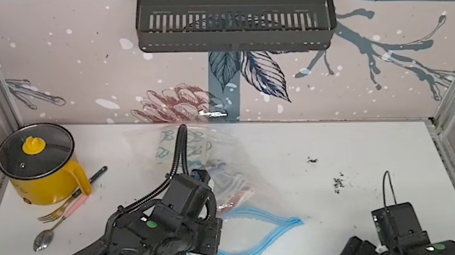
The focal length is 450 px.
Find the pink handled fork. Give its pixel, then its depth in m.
(48, 229), 1.017 m
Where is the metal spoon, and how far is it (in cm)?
(43, 239), 100.9 cm
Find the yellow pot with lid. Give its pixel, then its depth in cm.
(41, 165), 98.3 cm
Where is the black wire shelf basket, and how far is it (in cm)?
(172, 18), 95.6 cm
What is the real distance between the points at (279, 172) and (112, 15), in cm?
56.2
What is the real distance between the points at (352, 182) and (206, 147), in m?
0.37
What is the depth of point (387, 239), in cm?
71.2
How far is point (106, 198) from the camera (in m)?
1.08
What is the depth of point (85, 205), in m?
1.07
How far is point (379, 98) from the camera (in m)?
1.22
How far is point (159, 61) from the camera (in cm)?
113.2
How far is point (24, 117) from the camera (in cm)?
126.2
